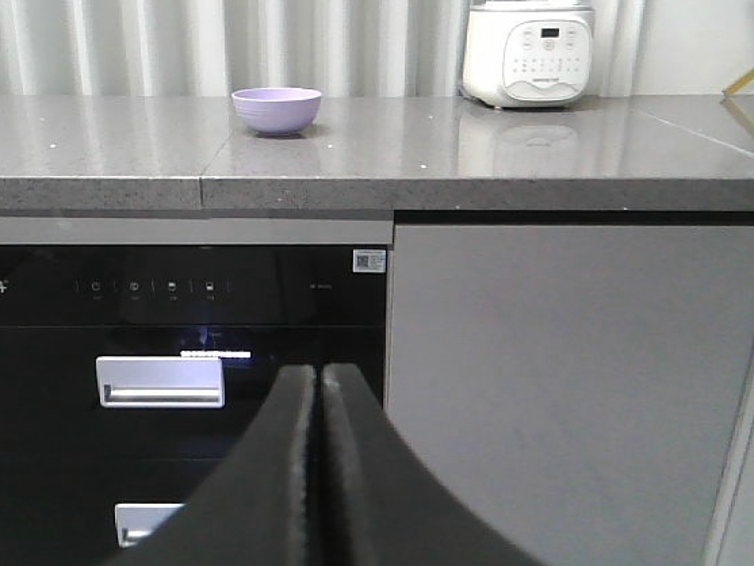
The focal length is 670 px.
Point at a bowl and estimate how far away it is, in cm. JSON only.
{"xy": [274, 111], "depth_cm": 93.9}
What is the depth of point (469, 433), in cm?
90.1
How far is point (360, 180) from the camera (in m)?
0.767
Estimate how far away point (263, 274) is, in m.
0.826
